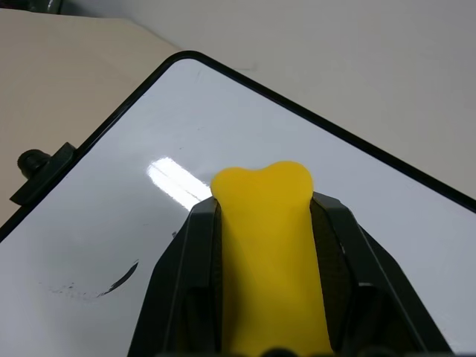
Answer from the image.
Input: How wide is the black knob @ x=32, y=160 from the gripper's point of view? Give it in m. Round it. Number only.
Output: 0.01
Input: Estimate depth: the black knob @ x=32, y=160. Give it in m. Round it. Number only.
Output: 0.13
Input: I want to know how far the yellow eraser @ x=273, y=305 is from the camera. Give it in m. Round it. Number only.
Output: 0.08
